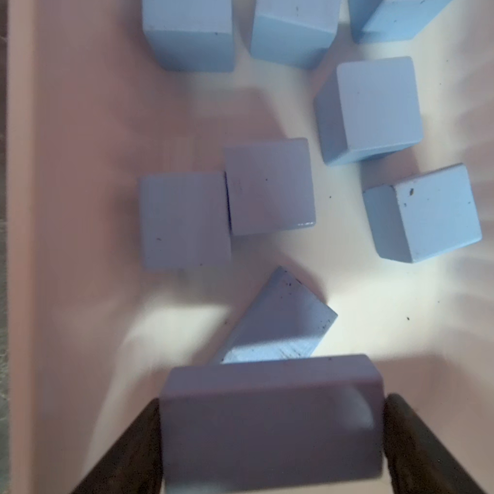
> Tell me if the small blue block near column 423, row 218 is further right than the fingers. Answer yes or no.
yes
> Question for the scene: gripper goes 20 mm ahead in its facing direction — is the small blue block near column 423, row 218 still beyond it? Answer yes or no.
yes
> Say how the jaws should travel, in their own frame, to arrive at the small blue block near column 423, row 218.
55 mm to the right / 36 mm up / 48 mm forward
